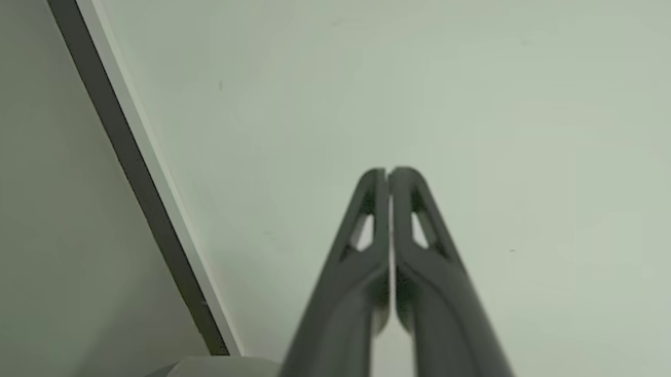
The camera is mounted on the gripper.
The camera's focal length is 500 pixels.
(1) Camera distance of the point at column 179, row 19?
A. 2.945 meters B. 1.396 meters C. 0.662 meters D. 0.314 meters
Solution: C.
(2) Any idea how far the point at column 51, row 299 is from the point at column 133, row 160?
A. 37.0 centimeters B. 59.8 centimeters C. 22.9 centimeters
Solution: C.
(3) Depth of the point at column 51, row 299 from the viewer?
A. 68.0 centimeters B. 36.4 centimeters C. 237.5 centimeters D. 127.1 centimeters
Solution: A.
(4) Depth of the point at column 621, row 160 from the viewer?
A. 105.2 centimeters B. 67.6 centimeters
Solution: B.
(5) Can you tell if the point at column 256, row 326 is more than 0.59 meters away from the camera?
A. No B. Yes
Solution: B.
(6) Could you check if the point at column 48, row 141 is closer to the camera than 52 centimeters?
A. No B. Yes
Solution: A.
